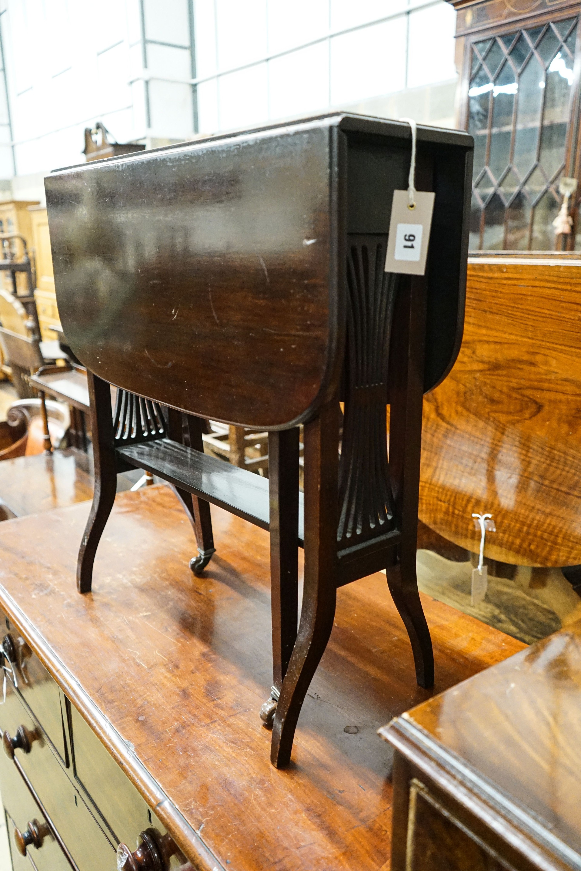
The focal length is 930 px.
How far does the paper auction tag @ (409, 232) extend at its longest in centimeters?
8.5
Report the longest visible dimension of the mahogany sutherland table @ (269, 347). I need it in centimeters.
68.9
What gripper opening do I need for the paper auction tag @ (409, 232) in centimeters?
4.0
